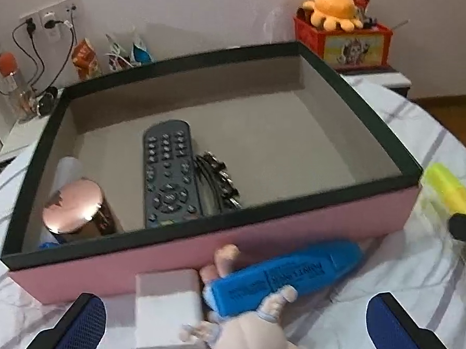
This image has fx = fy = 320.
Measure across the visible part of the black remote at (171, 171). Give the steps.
True span ≈ 4.1 cm
Edge pixels: (145, 175), (195, 168)
Apparent span = sqrt((195 - 145)^2 + (175 - 168)^2) = 50 px
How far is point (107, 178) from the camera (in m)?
0.283
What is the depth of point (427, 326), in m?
0.166
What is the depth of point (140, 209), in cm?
25.3
